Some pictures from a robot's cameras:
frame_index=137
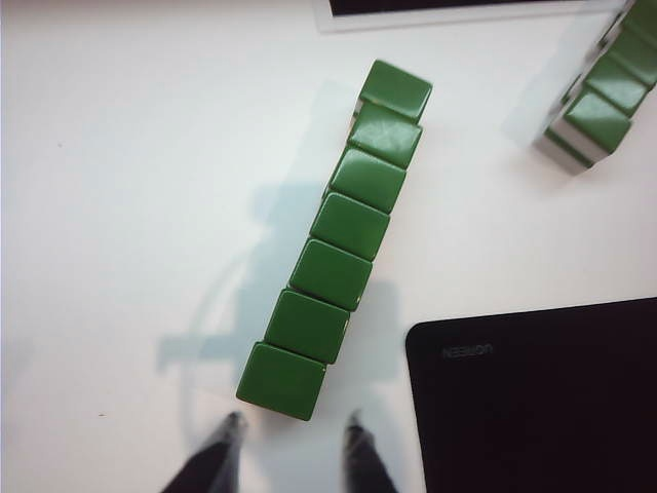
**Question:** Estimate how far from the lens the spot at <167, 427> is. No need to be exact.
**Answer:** About 0.29 m.

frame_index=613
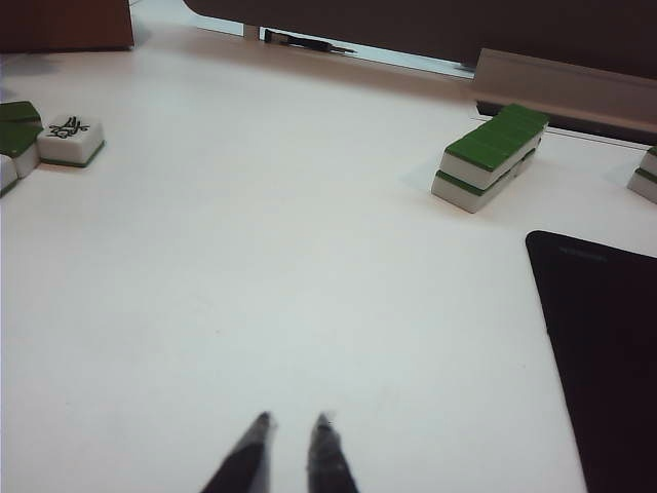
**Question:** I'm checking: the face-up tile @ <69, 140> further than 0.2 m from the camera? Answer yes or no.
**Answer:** Yes.

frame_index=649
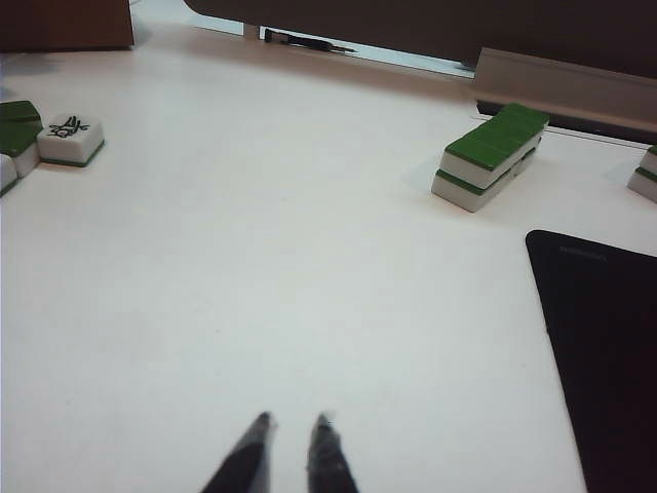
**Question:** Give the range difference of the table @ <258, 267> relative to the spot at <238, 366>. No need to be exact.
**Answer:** About 0.06 m.

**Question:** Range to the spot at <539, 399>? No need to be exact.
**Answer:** About 0.25 m.

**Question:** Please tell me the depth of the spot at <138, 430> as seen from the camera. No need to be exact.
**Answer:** About 0.21 m.

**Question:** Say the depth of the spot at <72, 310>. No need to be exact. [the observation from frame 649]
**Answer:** About 0.25 m.

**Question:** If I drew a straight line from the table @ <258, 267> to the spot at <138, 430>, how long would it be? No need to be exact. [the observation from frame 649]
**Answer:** About 0.12 m.

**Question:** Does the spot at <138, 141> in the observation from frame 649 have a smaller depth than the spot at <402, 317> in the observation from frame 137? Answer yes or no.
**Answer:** No.

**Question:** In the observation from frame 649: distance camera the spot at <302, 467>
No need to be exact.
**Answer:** About 0.20 m.

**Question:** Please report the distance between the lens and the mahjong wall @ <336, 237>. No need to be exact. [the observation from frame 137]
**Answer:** About 0.28 m.

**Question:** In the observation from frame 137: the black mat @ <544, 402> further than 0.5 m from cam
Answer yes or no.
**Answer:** No.

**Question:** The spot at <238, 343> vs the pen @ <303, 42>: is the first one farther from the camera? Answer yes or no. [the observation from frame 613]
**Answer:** No.

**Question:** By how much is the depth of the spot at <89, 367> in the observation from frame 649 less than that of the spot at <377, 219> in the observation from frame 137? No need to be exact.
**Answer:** 0.06 m.

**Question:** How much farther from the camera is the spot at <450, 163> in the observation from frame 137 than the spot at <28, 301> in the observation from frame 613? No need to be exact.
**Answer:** 0.10 m.

